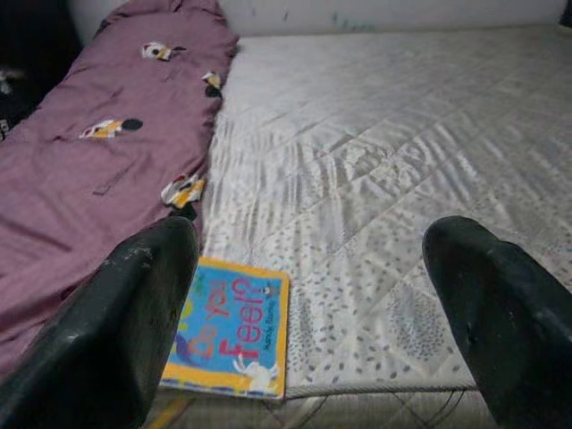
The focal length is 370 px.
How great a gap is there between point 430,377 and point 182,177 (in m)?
0.478

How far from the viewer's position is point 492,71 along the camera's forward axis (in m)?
1.024

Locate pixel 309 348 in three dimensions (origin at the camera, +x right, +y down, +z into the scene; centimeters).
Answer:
(2.4, 15.4, 41.6)

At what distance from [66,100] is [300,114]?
593 mm

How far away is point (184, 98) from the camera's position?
0.873 metres

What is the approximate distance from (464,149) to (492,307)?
72.9 centimetres

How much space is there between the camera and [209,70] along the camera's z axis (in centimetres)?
99.8

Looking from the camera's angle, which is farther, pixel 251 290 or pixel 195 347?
pixel 251 290

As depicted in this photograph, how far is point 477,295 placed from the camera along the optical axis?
0.076 metres

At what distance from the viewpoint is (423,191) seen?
0.618 metres

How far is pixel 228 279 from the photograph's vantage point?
458mm

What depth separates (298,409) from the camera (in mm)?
375

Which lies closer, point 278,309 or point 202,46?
point 278,309

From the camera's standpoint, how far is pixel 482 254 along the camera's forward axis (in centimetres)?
7.5

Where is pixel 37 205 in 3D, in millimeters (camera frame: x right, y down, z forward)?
(-408, -15, 588)

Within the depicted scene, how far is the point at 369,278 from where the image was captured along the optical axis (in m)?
0.483

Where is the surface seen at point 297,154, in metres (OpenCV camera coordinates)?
(0.017, -0.119, 0.720)

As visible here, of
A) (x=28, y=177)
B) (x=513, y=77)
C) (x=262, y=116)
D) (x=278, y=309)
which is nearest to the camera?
(x=278, y=309)

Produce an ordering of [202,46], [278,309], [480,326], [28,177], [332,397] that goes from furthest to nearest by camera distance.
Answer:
[202,46] → [28,177] → [278,309] → [332,397] → [480,326]

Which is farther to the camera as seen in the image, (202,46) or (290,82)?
(202,46)

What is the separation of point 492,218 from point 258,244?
364 millimetres

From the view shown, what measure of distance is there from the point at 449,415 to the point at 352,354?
112 millimetres

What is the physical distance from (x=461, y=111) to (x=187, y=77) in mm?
697
